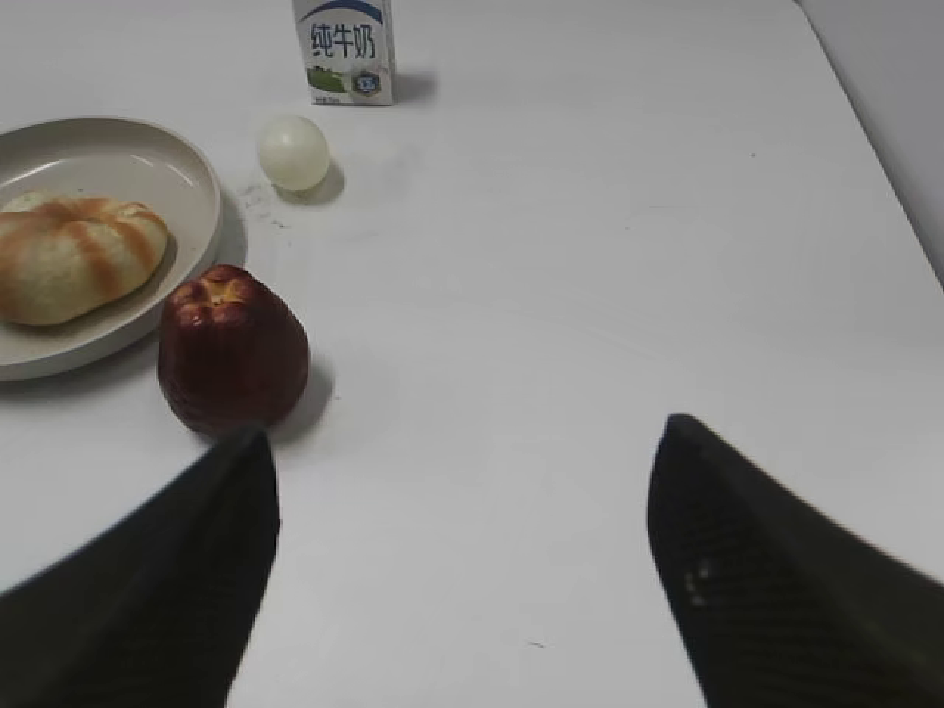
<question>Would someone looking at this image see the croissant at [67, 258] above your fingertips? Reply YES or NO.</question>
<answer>YES.</answer>
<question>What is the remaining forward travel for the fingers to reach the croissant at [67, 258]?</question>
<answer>0.307 m ahead.</answer>
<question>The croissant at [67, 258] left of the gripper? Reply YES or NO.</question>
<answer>YES</answer>
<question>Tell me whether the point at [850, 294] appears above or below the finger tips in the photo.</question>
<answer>The point at [850, 294] appears above the finger tips in the photo.</answer>
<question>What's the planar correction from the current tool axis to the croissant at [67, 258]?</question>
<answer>Move 0.226 m left and 0.065 m down.</answer>
